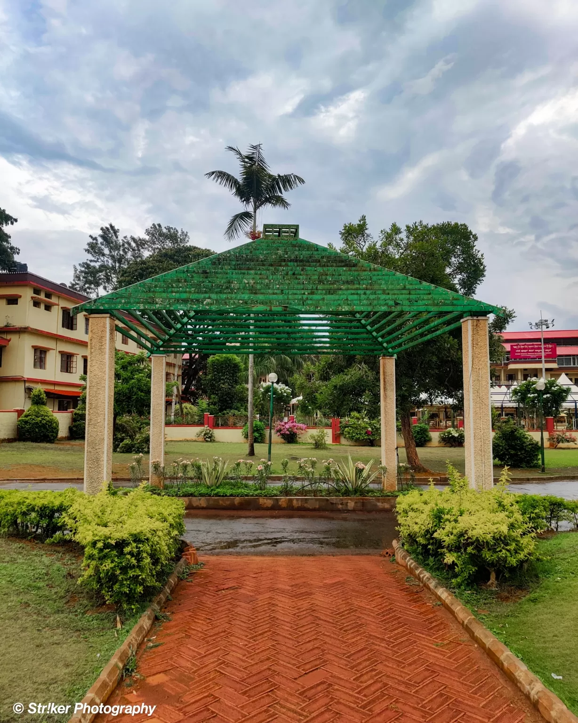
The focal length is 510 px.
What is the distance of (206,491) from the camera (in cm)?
1123

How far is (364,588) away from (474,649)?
1.61 m

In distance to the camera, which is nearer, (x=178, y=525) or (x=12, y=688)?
(x=12, y=688)

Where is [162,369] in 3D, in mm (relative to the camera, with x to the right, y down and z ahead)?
(-2977, 194, 12109)

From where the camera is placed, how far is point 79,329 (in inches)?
1316

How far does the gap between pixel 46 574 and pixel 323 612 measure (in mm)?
2632

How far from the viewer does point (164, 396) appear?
12.1 meters

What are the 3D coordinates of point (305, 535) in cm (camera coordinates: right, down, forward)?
(28, 289, 853)

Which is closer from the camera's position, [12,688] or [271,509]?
[12,688]

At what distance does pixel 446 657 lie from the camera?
146 inches

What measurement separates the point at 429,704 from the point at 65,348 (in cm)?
3218

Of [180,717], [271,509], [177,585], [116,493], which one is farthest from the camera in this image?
[271,509]

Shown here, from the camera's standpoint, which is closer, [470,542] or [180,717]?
[180,717]

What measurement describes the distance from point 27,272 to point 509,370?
47.9 m

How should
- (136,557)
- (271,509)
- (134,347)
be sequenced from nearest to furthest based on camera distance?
(136,557)
(271,509)
(134,347)

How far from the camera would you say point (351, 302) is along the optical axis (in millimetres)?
7414

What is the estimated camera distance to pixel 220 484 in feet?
38.6

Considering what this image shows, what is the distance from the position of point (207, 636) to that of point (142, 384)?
17.0m

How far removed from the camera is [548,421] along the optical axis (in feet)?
102

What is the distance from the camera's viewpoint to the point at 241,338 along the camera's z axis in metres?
10.6

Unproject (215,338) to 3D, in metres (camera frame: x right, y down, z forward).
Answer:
(-1.53, -0.48, 10.77)

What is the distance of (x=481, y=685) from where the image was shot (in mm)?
3305

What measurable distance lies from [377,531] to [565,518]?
2994 mm
